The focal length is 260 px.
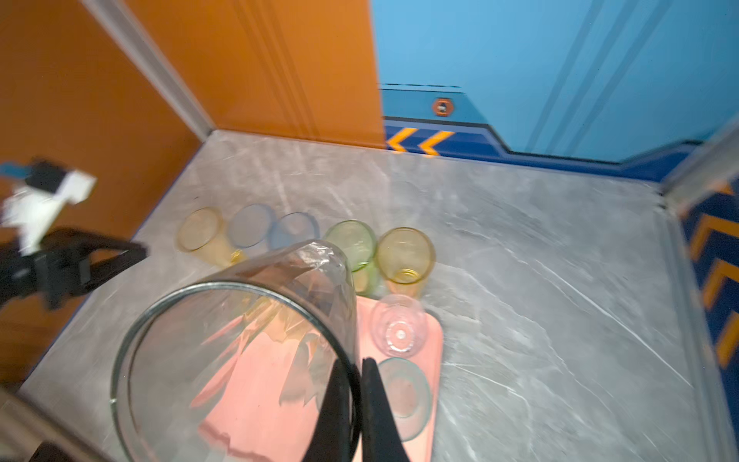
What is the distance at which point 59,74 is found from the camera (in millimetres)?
534

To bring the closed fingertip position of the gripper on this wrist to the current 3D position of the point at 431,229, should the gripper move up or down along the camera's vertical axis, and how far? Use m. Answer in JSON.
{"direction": "up", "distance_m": 0.044}

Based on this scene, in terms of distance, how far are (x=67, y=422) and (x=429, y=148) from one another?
0.89 meters

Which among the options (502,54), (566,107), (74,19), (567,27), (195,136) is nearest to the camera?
(567,27)

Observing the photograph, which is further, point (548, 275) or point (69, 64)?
point (69, 64)

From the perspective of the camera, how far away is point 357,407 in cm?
8.4

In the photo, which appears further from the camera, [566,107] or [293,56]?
[293,56]

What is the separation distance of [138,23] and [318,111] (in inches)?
18.17

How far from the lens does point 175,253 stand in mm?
623

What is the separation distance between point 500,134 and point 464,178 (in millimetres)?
110

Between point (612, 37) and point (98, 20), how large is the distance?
0.99 m

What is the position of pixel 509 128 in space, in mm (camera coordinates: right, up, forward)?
(306, 188, 535)

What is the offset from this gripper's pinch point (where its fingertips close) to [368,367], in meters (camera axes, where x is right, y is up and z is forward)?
(0.002, 0.007, -0.009)

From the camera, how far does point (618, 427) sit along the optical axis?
346mm

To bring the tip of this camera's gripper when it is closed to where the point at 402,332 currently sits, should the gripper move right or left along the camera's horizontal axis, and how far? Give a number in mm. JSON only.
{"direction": "right", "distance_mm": 70}

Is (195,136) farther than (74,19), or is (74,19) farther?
(195,136)

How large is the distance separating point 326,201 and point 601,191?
564 mm

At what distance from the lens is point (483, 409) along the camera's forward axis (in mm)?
380

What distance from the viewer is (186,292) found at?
8.5 cm

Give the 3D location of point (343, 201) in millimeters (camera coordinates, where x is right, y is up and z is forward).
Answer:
(-43, 52, 609)

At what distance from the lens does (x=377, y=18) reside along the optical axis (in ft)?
1.48

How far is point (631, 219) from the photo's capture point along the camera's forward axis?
0.47 m

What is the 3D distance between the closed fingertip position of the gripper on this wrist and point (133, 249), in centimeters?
40.7

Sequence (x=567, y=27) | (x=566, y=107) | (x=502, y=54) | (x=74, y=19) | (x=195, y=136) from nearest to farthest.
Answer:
(x=567, y=27), (x=502, y=54), (x=566, y=107), (x=74, y=19), (x=195, y=136)

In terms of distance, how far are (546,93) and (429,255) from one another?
36.2 centimetres

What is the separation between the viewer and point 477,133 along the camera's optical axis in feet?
1.86

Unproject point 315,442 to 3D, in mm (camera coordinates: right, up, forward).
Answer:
(-11, -48, 61)
